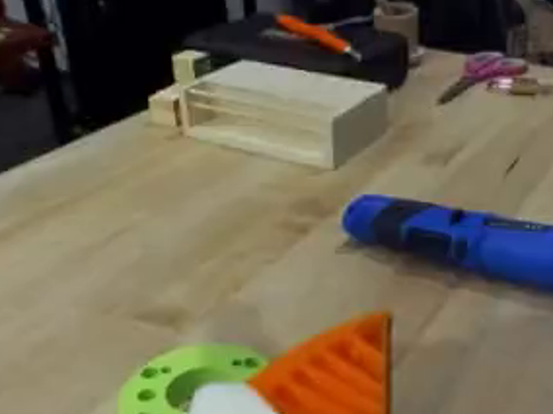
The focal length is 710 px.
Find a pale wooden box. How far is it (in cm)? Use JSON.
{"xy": [296, 115], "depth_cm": 68.4}
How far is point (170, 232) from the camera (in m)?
0.578
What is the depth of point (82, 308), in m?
0.488
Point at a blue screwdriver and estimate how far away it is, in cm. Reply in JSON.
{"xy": [544, 257], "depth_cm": 48.3}
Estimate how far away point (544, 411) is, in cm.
40.8
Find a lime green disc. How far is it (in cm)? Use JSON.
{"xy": [154, 395], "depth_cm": 38.9}
